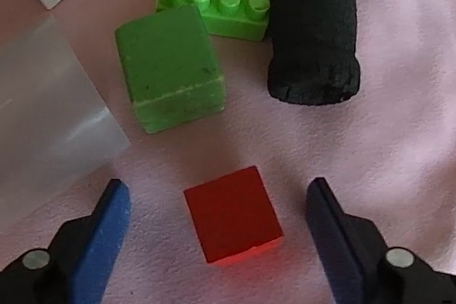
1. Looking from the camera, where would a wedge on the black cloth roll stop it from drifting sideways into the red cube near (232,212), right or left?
left
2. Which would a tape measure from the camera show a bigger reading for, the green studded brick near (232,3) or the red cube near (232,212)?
the green studded brick
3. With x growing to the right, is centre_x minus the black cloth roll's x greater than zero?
no
